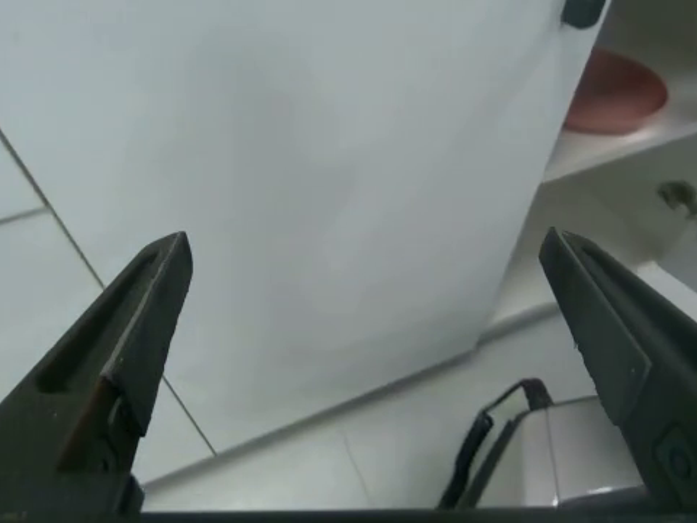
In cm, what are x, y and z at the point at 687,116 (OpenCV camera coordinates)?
(40.6, -17.3, 57.3)

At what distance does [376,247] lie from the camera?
42.7 cm

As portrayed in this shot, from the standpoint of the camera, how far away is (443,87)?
1.067ft

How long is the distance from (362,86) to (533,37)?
132mm

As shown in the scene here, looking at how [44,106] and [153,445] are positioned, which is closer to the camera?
[44,106]

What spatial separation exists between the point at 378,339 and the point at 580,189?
56.3cm

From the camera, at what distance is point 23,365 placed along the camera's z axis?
339mm

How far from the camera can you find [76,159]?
247 millimetres

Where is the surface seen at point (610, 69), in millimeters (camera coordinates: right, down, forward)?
(316, -233, 578)

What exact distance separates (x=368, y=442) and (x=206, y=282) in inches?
18.32

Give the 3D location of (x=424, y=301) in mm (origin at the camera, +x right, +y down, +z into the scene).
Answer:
(86, 46, 546)

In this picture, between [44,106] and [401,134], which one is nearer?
[44,106]

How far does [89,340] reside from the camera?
0.085 metres

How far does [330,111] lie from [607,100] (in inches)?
15.68

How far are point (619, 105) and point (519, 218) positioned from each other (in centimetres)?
18.2

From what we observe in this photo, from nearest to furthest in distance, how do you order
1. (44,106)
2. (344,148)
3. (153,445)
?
(44,106) < (344,148) < (153,445)

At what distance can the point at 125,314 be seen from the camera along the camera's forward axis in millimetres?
92

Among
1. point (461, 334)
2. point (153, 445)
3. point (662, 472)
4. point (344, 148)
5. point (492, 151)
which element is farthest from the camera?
point (461, 334)

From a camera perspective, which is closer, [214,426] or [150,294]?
[150,294]

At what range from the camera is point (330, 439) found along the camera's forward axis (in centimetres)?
72.1

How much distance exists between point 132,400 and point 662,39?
85.7cm

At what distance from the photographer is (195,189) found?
11.62 inches

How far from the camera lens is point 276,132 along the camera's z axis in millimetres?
291
